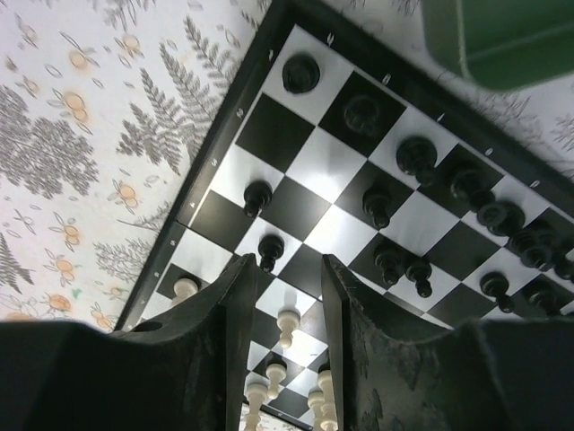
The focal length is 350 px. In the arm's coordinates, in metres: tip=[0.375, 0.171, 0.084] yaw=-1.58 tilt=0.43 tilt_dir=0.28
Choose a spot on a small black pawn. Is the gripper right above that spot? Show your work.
Small black pawn: pixel (257, 195)
Going straight down, the gripper lands at: (300, 208)
Offset right in the image ≈ -0.023 m
Offset up in the image ≈ 0.010 m
Image right, in the arm's axes = (cos(yaw), sin(yaw)) = (cos(-1.58), sin(-1.58)) = (-0.009, -1.000)
Image up, in the arm's axes = (-sin(yaw), cos(yaw)) = (1.000, -0.009)
Move = offset right × image right + offset up × image up = -0.023 × (-0.009, -1.000) + 0.010 × (1.000, -0.009) = (0.010, 0.023) m
Target = tip + move = (0.375, 0.171) + (0.010, 0.023) = (0.385, 0.194) m
Length of the move = √(0.010² + 0.023²) = 0.025 m
Lined up (within 0.02 m)? 0.025 ≥ 0.02, so no
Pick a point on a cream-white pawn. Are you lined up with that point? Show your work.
Cream-white pawn: pixel (288, 319)
Going straight down, the gripper lands at: (300, 208)
Offset right in the image ≈ -0.008 m
Offset up in the image ≈ -0.083 m
Image right, in the arm's axes = (cos(yaw), sin(yaw)) = (cos(-1.58), sin(-1.58)) = (-0.009, -1.000)
Image up, in the arm's axes = (-sin(yaw), cos(yaw)) = (1.000, -0.009)
Move = offset right × image right + offset up × image up = -0.008 × (-0.009, -1.000) + (-0.083) × (1.000, -0.009) = (-0.083, 0.009) m
Target = tip + move = (0.375, 0.171) + (-0.083, 0.009) = (0.292, 0.180) m
Length of the move = √((-0.083)² + 0.009²) = 0.083 m
Lined up (within 0.02 m)? 0.083 ≥ 0.02, so no
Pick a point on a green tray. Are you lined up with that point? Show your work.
Green tray: pixel (505, 45)
Going straight down, the gripper lands at: (300, 208)
Offset right in the image ≈ 0.094 m
Offset up in the image ≈ 0.083 m
Image right, in the arm's axes = (cos(yaw), sin(yaw)) = (cos(-1.58), sin(-1.58)) = (-0.009, -1.000)
Image up, in the arm's axes = (-sin(yaw), cos(yaw)) = (1.000, -0.009)
Move = offset right × image right + offset up × image up = 0.094 × (-0.009, -1.000) + 0.083 × (1.000, -0.009) = (0.082, -0.095) m
Target = tip + move = (0.375, 0.171) + (0.082, -0.095) = (0.457, 0.076) m
Length of the move = √(0.082² + (-0.095)²) = 0.125 m
Lined up (within 0.02 m)? 0.125 ≥ 0.02, so no
